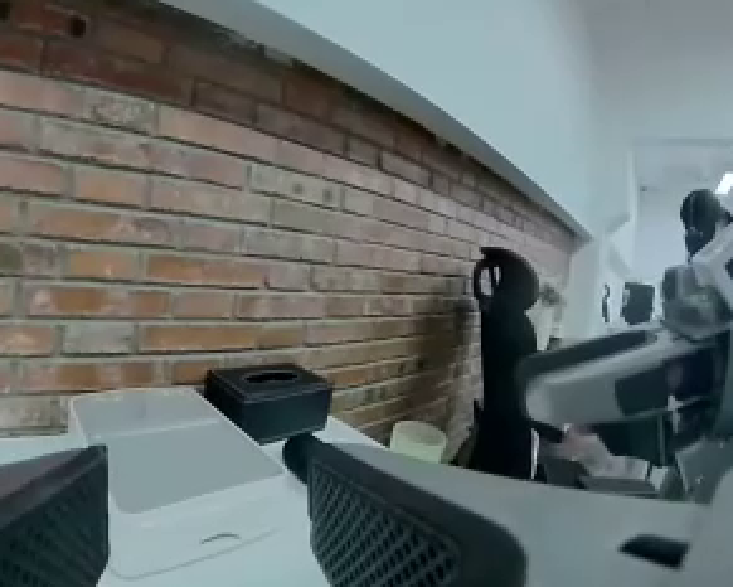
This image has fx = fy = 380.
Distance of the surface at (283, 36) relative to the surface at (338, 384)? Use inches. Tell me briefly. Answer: roughly 28.8 inches
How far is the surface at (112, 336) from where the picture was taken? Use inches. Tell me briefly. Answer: About 18.4 inches.
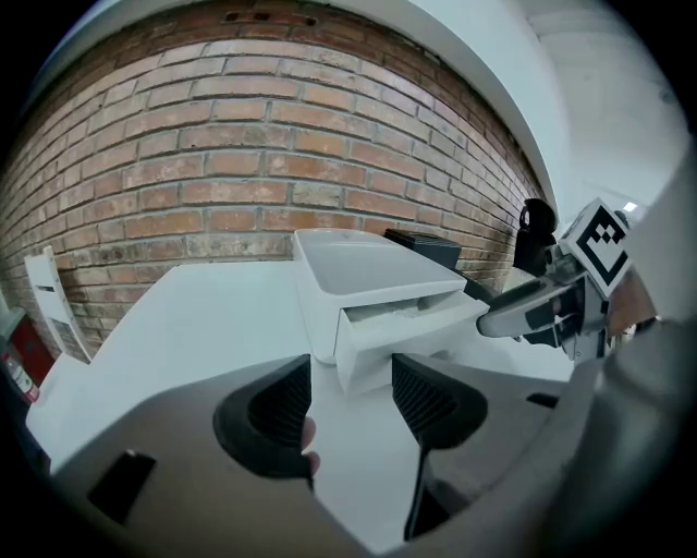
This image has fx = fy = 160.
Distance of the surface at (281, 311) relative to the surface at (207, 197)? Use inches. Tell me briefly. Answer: roughly 11.4 inches
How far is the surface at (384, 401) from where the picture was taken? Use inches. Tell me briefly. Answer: About 4.8 inches.
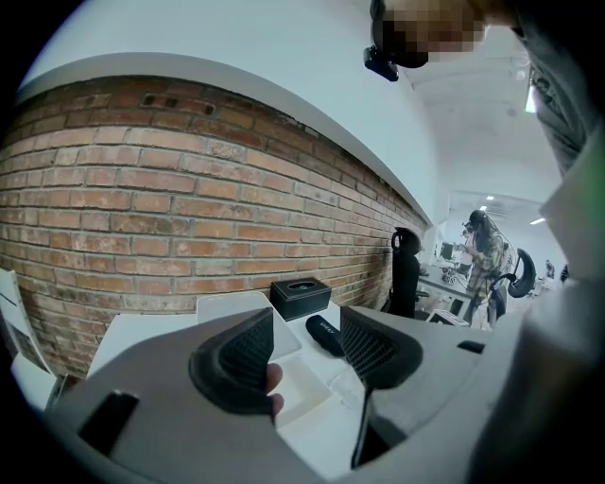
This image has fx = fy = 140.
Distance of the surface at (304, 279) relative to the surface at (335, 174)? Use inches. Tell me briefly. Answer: roughly 18.6 inches
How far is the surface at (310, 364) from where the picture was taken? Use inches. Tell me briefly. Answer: About 11.0 inches.
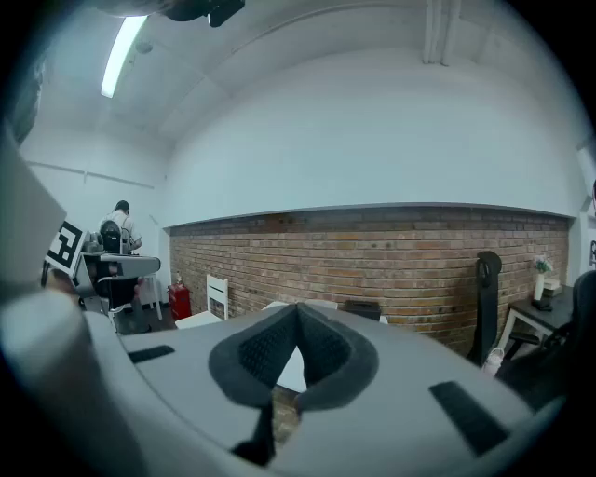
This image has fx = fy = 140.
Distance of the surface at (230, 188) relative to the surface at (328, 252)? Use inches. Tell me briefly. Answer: roughly 36.8 inches
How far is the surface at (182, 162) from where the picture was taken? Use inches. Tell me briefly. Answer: About 63.8 inches.
